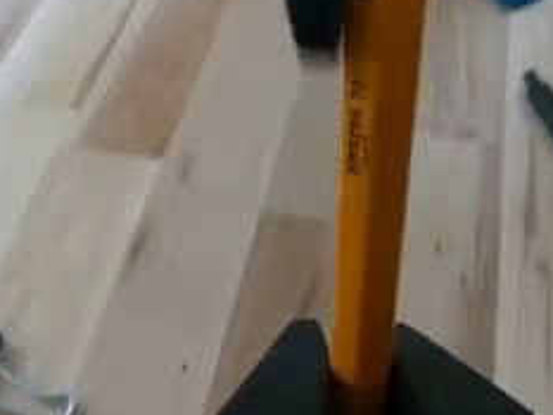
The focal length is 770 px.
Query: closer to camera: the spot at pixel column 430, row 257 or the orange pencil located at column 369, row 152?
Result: orange pencil located at column 369, row 152
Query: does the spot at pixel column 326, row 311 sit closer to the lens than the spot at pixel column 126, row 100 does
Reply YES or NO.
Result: YES
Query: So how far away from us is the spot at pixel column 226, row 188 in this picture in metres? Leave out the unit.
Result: 0.302
